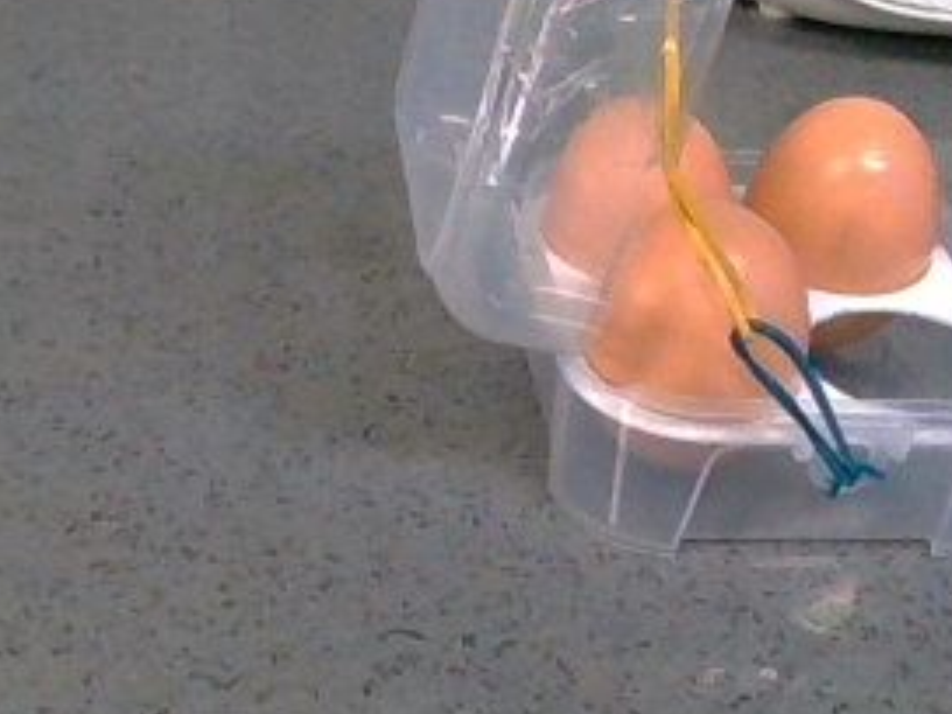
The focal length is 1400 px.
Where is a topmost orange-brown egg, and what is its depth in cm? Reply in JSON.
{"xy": [848, 176], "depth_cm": 28.8}
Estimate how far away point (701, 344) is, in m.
0.246
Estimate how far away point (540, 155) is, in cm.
22.9
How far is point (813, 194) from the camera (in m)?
0.290
